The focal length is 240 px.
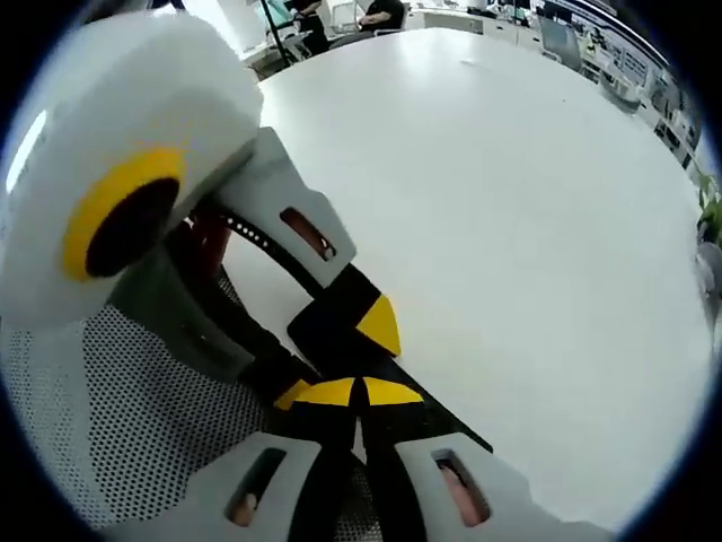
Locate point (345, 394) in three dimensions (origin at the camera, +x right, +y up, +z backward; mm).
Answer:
(-6, -55, -96)

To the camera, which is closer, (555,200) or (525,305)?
(525,305)

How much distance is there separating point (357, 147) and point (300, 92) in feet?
0.896

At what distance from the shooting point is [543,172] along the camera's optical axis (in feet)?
0.638

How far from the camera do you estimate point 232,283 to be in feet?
0.680

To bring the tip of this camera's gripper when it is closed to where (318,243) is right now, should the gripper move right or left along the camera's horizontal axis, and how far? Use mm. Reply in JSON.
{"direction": "left", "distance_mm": 28}

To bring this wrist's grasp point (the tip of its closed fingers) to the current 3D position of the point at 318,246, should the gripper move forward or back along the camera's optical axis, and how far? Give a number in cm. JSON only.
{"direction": "back", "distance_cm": 2.9}

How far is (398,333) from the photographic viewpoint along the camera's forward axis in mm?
165

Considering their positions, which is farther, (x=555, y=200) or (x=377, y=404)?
(x=555, y=200)

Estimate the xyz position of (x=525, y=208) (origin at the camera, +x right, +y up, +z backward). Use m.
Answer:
(0.161, 0.061, -0.185)

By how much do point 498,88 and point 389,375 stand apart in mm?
479

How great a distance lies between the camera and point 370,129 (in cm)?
26.4

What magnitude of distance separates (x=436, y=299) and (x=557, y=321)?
0.110 meters

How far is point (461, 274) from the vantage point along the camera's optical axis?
6.84 inches

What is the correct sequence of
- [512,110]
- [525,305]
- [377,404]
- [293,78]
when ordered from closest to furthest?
[377,404] → [525,305] → [512,110] → [293,78]

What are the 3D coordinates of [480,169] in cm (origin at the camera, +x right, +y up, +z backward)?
(12.6, 10.5, -21.0)

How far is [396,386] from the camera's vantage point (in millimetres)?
101

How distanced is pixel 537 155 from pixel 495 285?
19.4cm

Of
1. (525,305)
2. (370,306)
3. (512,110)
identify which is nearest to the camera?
(370,306)

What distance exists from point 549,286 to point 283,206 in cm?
20.4

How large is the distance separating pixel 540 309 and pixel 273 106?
1.700 feet

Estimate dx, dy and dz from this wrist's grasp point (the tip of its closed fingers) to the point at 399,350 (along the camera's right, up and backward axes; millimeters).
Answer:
(16, 1, -26)

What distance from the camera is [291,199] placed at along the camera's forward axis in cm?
8.5

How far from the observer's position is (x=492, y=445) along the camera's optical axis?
11.4 cm

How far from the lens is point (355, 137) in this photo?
0.859 feet

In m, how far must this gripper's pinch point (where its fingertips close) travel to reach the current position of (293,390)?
0.052

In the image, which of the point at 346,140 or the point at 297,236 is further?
the point at 346,140
